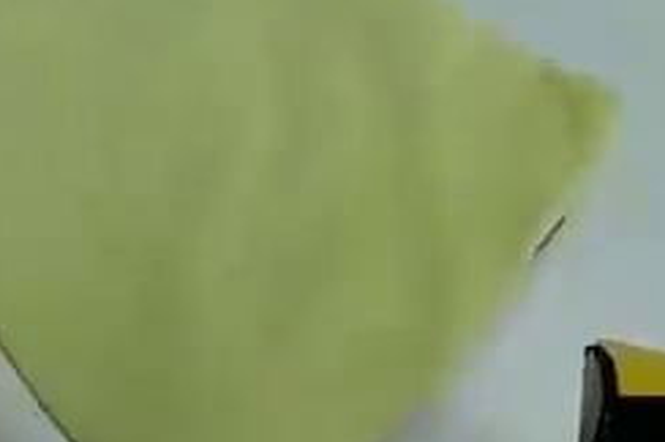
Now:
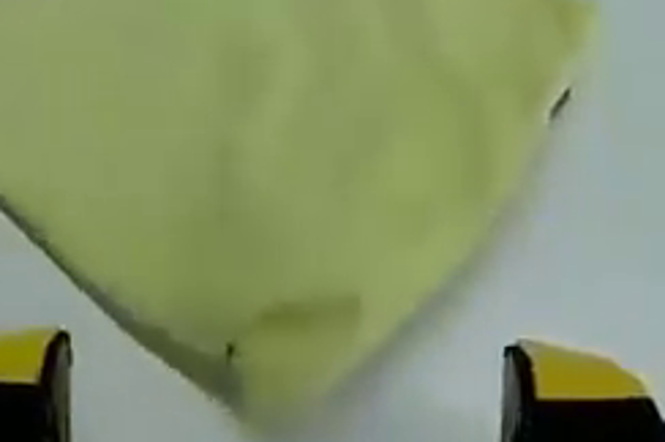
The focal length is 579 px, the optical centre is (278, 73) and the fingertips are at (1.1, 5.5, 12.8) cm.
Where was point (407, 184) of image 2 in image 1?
[363, 316]
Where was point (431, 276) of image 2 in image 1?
[370, 434]
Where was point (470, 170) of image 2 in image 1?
[437, 303]
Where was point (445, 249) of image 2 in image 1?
[391, 403]
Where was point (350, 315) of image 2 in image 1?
out of view
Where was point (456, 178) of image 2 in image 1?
[420, 313]
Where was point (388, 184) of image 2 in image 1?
[342, 314]
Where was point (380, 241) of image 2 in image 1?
[317, 389]
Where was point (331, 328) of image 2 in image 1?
out of view
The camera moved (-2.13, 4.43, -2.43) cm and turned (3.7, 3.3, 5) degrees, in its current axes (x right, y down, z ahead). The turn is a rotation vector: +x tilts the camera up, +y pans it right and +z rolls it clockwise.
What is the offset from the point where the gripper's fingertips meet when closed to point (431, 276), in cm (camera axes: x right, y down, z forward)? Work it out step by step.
Same point in image 1: (370, 434)
Lens distortion: too large to triangulate
Estimated depth: about 15.0 cm
Right of the camera: about 4.3 cm
Down from the camera: about 5.6 cm
From the fingertips = (right, down, depth) - fingertips = (4.3, 5.6, 15.0) - (1.1, 5.5, 12.8) = (3.2, 0.1, 2.2) cm
Between the fingers? no
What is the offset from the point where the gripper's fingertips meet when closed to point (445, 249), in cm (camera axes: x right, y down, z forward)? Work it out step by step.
Same point in image 1: (391, 403)
Lens distortion: too large to triangulate
Estimated depth: about 15.8 cm
Right of the camera: about 4.9 cm
Down from the camera: about 5.1 cm
From the fingertips = (right, down, depth) - fingertips = (4.9, 5.1, 15.8) - (1.1, 5.5, 12.8) = (3.8, -0.4, 3.0) cm
Between the fingers? no
